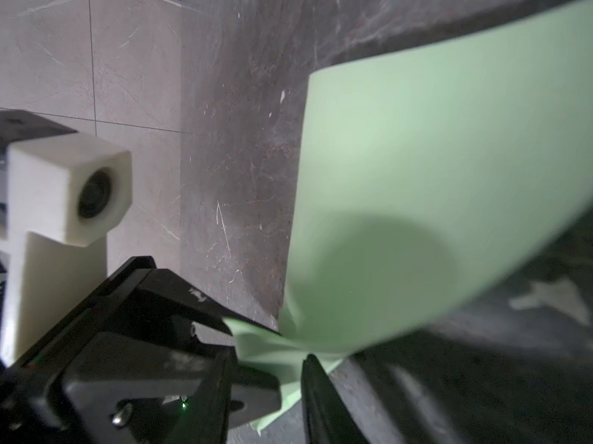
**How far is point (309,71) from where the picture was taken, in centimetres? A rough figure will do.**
12 cm

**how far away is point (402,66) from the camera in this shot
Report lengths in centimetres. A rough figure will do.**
8 cm

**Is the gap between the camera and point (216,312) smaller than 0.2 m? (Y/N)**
Y

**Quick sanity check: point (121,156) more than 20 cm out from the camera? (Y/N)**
N

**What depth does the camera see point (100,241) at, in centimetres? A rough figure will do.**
11 cm

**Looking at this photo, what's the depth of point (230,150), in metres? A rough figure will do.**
0.23 m

